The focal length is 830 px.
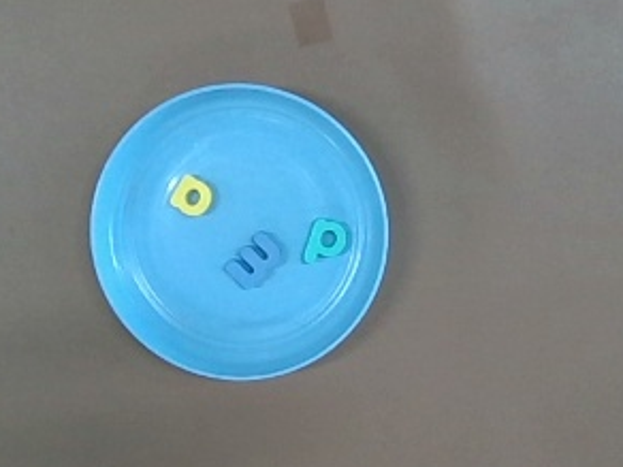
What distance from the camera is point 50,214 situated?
0.580m

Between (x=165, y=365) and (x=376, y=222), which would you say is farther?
(x=165, y=365)

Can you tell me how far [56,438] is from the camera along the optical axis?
0.597 meters

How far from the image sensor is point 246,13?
1.829ft

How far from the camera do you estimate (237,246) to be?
0.570m

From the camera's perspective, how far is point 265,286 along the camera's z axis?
571 mm

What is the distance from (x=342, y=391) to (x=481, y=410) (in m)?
0.098

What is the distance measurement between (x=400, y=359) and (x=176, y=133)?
0.716 feet

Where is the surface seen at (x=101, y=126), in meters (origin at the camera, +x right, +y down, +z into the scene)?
(-0.144, -0.073, 0.571)

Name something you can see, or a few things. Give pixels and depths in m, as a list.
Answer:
- blue plate [165, 314]: 0.574 m

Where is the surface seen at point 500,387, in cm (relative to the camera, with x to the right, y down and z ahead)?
(13.2, 10.7, 57.4)

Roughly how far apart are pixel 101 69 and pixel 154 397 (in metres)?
0.231

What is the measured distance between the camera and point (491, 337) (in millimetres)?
571

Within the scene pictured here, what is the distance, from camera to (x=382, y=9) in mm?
552

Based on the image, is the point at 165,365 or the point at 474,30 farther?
the point at 165,365

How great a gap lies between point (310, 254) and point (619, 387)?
0.234 m

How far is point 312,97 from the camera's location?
0.561 metres
